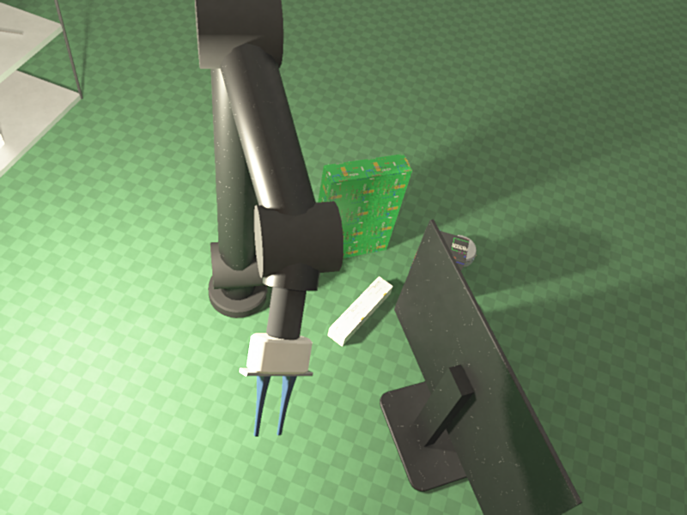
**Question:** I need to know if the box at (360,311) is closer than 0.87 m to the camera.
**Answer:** No.

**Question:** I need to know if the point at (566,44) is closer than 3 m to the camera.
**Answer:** Yes.

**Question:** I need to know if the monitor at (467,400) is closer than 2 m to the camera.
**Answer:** Yes.

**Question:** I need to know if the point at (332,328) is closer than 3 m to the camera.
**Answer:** Yes.

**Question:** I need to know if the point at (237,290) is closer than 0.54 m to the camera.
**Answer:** No.

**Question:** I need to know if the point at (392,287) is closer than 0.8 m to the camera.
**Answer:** No.

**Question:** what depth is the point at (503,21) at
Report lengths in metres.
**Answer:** Around 2.29 m.

